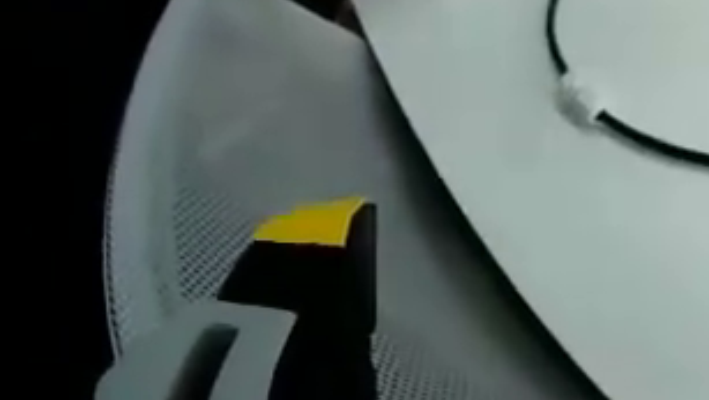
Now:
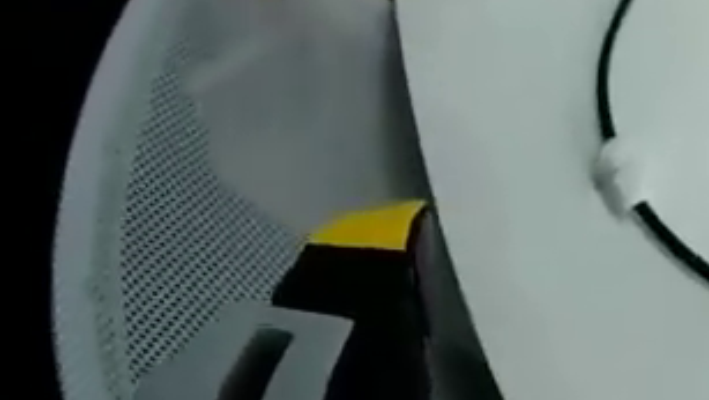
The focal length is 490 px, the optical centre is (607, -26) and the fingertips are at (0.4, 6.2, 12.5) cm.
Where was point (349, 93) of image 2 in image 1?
[341, 116]
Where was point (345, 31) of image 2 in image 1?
[330, 61]
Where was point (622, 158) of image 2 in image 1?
[579, 83]
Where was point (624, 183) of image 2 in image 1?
[585, 99]
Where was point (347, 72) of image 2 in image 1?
[337, 102]
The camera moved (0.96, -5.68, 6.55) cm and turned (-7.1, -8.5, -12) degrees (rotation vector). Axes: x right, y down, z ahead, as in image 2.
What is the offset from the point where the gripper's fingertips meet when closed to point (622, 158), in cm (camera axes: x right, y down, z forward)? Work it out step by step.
Same point in image 1: (579, 83)
Lens distortion: small
With the camera's turn undone = (579, 83) rotated by (7.1, 8.5, 12) degrees = (636, 20)
Parallax in y = 20 - 158 = -138 px
Pixels from centre = 20 - (-26) = 46 px
Depth = (focal length * move down - pixels from centre * move ahead) / parallax = (490 * (-5.68) - 46 * 6.55) / (-138) = (-2783.2 - 301.3) / (-138) = -3084.5 / (-138) = 22.4 cm
Right of the camera ~ 0.7 cm
Down from the camera ~ 8.8 cm
Offset = (right, down, depth) - fingertips = (0.7, 8.8, 22.4) - (0.4, 6.2, 12.5) = (0.3, 2.6, 9.9) cm
Would closing now pinch that exact spot? no
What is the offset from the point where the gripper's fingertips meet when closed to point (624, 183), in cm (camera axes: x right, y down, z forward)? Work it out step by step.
Same point in image 1: (585, 99)
Lens distortion: small
With the camera's turn undone = (585, 99) rotated by (7.1, 8.5, 12) degrees = (638, 37)
Parallax in y = 37 - 183 = -146 px
Pixels from centre = 37 - (-26) = 63 px
Depth = (focal length * move down - pixels from centre * move ahead) / parallax = (490 * (-5.68) - 63 * 6.55) / (-146) = (-2783.2 - 412.65) / (-146) = -3195.85 / (-146) = 21.9 cm
Right of the camera ~ 0.8 cm
Down from the camera ~ 10.0 cm
Offset = (right, down, depth) - fingertips = (0.8, 10.0, 21.9) - (0.4, 6.2, 12.5) = (0.4, 3.8, 9.4) cm
Would closing now pinch that exact spot? no
